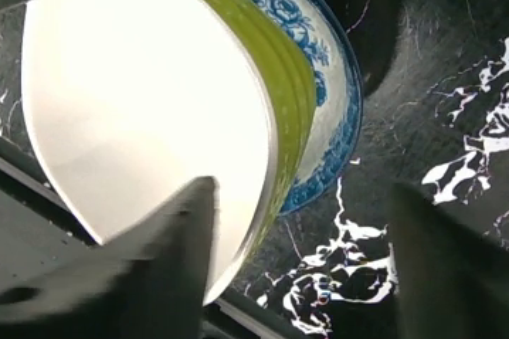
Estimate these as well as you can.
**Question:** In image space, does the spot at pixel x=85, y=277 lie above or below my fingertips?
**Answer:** below

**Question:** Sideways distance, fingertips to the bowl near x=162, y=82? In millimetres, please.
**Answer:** left by 48

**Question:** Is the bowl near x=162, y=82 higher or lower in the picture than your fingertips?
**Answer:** higher

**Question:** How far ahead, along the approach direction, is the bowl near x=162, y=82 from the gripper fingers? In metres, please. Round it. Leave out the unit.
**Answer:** 0.05

